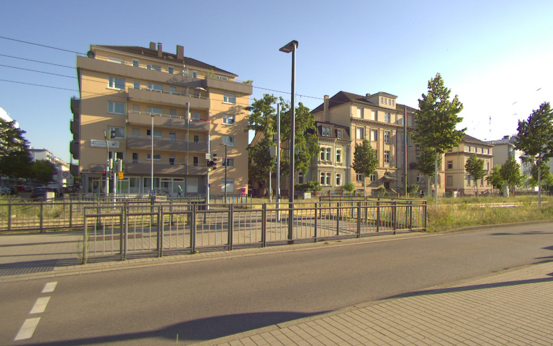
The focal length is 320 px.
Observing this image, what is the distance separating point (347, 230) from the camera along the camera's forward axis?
8.31 meters

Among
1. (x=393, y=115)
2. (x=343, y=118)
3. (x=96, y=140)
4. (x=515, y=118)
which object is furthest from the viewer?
(x=393, y=115)

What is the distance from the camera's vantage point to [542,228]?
35.2 ft

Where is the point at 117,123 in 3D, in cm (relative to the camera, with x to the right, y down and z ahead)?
(-1849, -550, 3783)

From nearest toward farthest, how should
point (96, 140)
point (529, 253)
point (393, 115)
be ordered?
1. point (529, 253)
2. point (96, 140)
3. point (393, 115)

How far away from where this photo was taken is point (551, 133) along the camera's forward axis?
17454 mm

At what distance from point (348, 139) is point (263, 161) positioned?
3379cm

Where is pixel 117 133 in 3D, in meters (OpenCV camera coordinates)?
(-18.60, -4.37, 38.02)

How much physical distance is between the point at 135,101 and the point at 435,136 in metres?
35.6

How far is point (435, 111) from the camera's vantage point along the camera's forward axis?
1276 centimetres

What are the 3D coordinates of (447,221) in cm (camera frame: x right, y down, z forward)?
(605, 167, 1105)

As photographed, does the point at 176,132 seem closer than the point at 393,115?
Yes

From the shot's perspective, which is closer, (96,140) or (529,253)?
(529,253)

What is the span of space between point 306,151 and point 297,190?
31.4 feet

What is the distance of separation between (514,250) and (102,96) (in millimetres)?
40594

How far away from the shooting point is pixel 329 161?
5195 cm

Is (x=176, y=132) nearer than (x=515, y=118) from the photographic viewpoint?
No

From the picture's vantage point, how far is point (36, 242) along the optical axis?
7103 mm

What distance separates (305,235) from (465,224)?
5.98 metres

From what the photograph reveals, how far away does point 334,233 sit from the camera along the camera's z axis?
807cm

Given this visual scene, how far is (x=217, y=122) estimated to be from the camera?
42.3 meters

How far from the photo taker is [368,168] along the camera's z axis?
30.2 m

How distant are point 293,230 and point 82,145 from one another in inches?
1375
